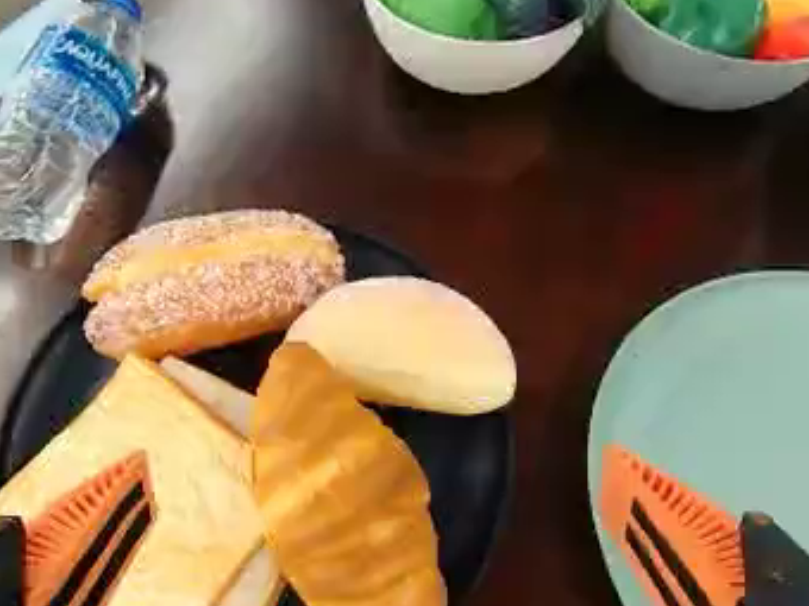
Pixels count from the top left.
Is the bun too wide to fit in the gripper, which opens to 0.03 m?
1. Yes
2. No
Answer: 1
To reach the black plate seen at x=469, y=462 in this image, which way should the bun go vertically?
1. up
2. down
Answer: 2
